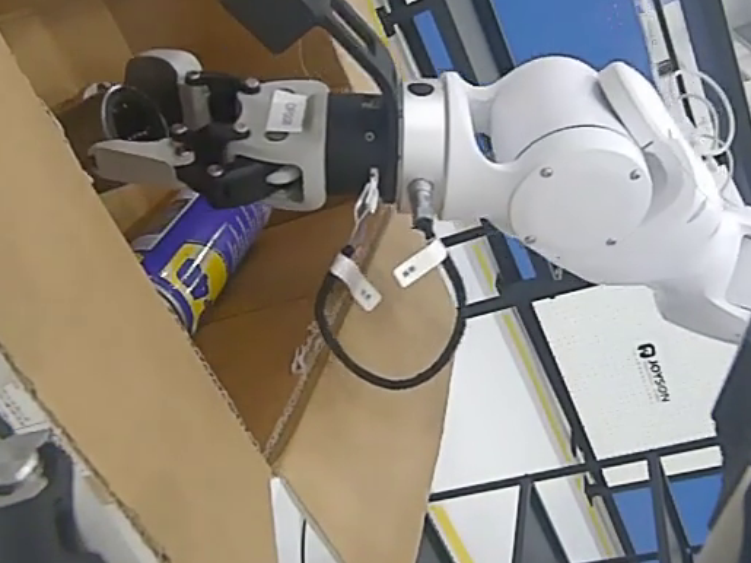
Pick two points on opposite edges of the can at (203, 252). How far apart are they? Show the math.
Real span ≈ 5.3 cm
Endpoints: (161, 223), (232, 272)
Span in the image = √((232 − 161)² + (272 − 223)²) = 86 px
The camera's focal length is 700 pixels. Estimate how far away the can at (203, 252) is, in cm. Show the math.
Depth = focal length × real span ÷ span in the image = 700 × 5.3 ÷ 86 = 43.1 cm
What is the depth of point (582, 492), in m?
3.565
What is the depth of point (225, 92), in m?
0.387
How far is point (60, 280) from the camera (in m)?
0.187
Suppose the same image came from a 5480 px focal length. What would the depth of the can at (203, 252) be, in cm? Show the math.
Depth = focal length × real span ÷ span in the image = 5480 × 5.3 ÷ 86 = 337.7 cm
